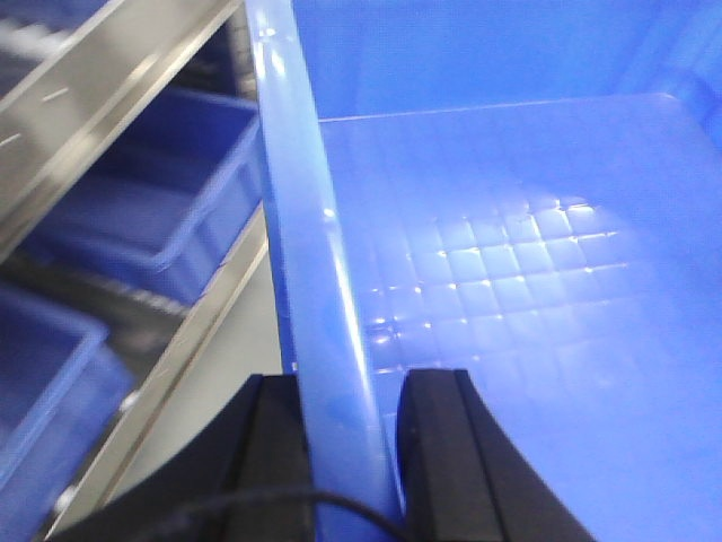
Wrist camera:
Is distance camera to the point at 639,454 smaller than 500 millimetres? (Y/N)
Answer:
Y
Is distance camera to the point at 377,77 smaller than 170 millimetres? (Y/N)
Answer:
N
Is distance camera to the blue bin located at 509,248 smaller than 200 millimetres? (Y/N)
Answer:
N
Is distance camera to the point at 315,201 smaller than 200 millimetres? (Y/N)
Answer:
Y
Is distance camera to the point at 477,315 smaller than 400 millimetres? (Y/N)
Answer:
Y
Is distance camera to the point at 698,426 smaller than 200 millimetres? (Y/N)
Answer:
N
How far does the point at 34,512 lie from the point of view of this shot? Tell me briefly.
Answer:
About 721 millimetres from the camera.
I'd like the distance from the camera to the point at 386,475. Answer in a sentence.
Answer:
The camera is 97 millimetres from the point at 386,475.
